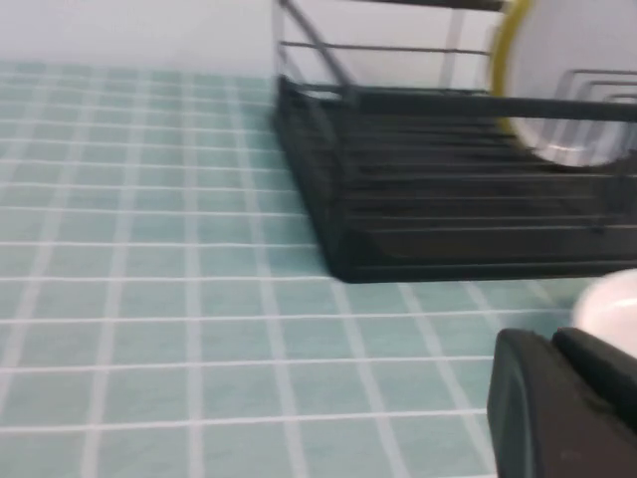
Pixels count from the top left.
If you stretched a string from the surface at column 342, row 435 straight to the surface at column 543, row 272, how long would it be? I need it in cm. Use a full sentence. Between the surface at column 342, row 435 and the surface at column 543, row 272, the distance is 22.4 cm.
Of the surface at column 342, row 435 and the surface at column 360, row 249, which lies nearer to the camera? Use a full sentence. Of the surface at column 360, row 249 and the surface at column 342, row 435, the one nearer the lens is the surface at column 342, row 435.
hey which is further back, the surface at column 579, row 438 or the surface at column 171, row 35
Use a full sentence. Out of the surface at column 579, row 438 and the surface at column 171, row 35, the one further from the camera is the surface at column 171, row 35.
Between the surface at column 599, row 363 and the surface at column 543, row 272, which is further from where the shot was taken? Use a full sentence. Out of the surface at column 543, row 272 and the surface at column 599, row 363, the one further from the camera is the surface at column 543, row 272.
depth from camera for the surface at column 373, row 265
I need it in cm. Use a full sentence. The z-distance from the camera to the surface at column 373, row 265 is 42.8 cm.
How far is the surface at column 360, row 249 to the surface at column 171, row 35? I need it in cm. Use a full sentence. In the real scene, the surface at column 360, row 249 and the surface at column 171, row 35 are separated by 41.1 cm, point to point.
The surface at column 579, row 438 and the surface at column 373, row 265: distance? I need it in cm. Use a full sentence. The actual distance between the surface at column 579, row 438 and the surface at column 373, row 265 is close to 35.3 cm.
